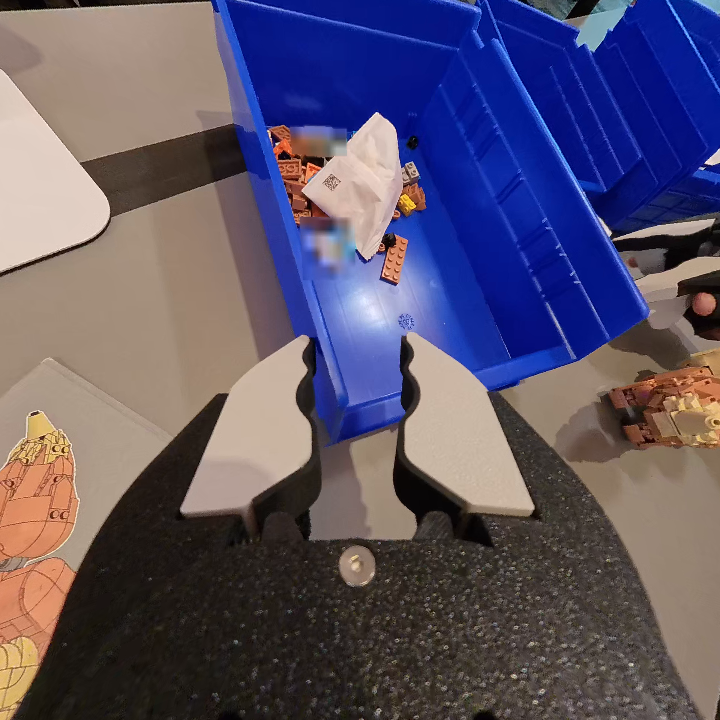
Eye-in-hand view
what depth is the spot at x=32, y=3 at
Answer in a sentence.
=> The depth at the spot at x=32, y=3 is 113.8 cm.
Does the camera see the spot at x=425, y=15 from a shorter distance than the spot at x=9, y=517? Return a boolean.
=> False
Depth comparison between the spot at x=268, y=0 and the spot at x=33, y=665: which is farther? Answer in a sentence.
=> From the camera's viewpoint, the farther of the spot at x=268, y=0 and the spot at x=33, y=665 is the spot at x=268, y=0.
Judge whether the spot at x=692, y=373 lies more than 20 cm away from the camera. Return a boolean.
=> True
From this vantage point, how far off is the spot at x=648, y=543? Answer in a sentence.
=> The distance from the camera to the spot at x=648, y=543 is 26.3 cm.
